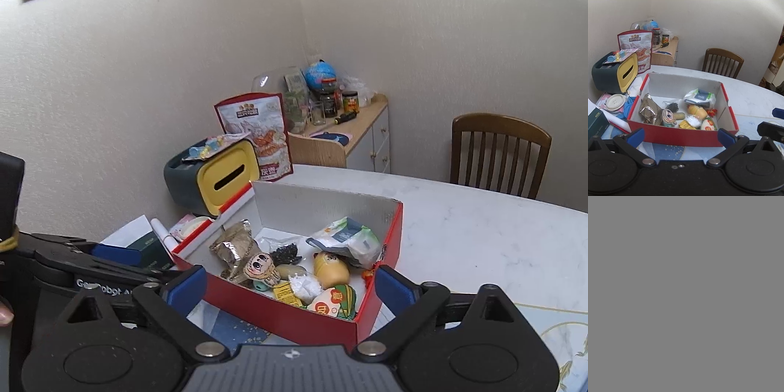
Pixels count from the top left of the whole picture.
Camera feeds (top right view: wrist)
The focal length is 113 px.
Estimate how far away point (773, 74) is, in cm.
216.3
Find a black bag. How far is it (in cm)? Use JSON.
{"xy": [673, 106], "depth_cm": 39.4}
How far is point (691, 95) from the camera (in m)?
0.41
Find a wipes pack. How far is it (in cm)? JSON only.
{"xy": [699, 98], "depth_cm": 39.2}
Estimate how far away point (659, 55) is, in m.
0.62
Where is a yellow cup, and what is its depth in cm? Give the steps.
Pixel: (697, 111)
Endpoints: (688, 106), (706, 117)
Size in pixels = √((706 - 688)² + (117 - 106)²) = 21 px
Actual size ≈ 7.6 cm
Distance from the camera = focal length × actual size / size in pixels = 113 × 7.6 / 21 = 40.9 cm
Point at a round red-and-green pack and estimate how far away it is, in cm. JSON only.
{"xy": [708, 125], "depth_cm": 33.8}
